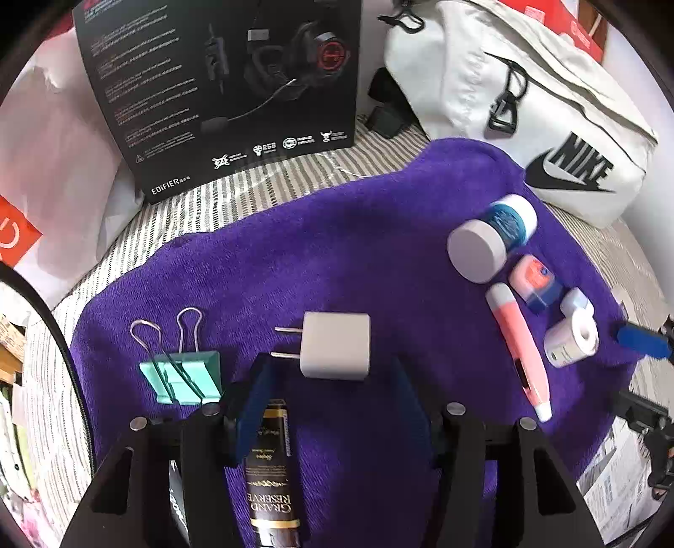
Point (340, 199) and point (272, 180): which is further from the camera?
Answer: Point (272, 180).
How far off is point (244, 302) from whoever took this picture (centimeters)?
Answer: 13.9 centimetres.
Of point (445, 388) and point (410, 193), which has the smaller depth?
Answer: Point (445, 388).
What's the camera's distance to point (335, 157) (centimeters)?
Answer: 21.9 centimetres.
